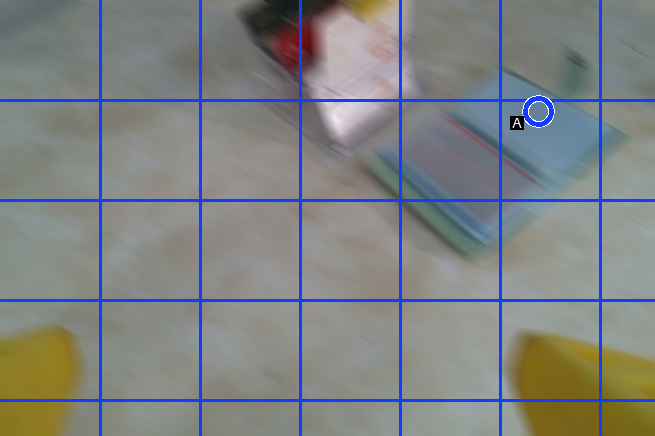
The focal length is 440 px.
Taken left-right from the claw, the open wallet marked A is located 181 mm to the right.
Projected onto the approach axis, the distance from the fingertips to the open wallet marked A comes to 249 mm.
